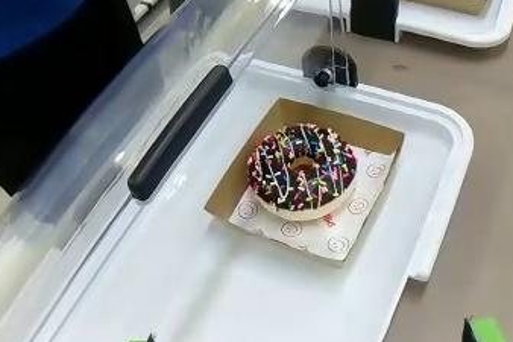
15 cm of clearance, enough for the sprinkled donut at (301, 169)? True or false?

true

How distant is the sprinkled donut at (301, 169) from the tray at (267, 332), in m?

about 0.138 m

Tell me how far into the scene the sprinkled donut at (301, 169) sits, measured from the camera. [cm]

about 46.5 cm

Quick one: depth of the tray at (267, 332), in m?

about 0.419 m

